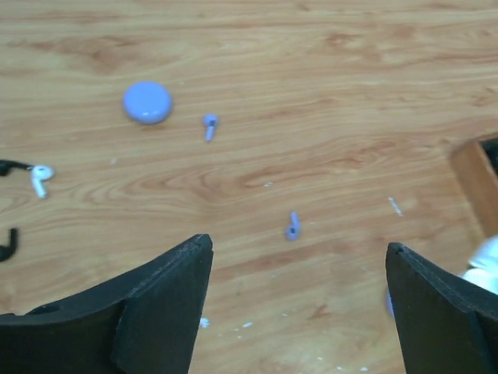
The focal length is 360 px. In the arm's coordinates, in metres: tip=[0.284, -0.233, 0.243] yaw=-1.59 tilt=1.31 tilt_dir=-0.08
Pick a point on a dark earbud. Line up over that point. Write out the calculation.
Dark earbud: pixel (6, 253)
Going straight down, the gripper lands at: (244, 316)
Offset right in the picture ≈ -0.219 m
Offset up in the picture ≈ 0.041 m
Picture right, in the arm's axes = (cos(yaw), sin(yaw)) = (cos(-1.59), sin(-1.59)) = (-0.019, -1.000)
Picture up, in the arm's axes = (-sin(yaw), cos(yaw)) = (1.000, -0.019)
Move = offset right · picture right + offset up · picture up = -0.219 · (-0.019, -1.000) + 0.041 · (1.000, -0.019) = (0.045, 0.218) m
Target = tip + move = (0.284, -0.233) + (0.045, 0.218) = (0.329, -0.015) m
Length of the move = √(0.045² + 0.218²) = 0.223 m
Lined up already (within 0.02 m)? 0.223 ≥ 0.02, so no
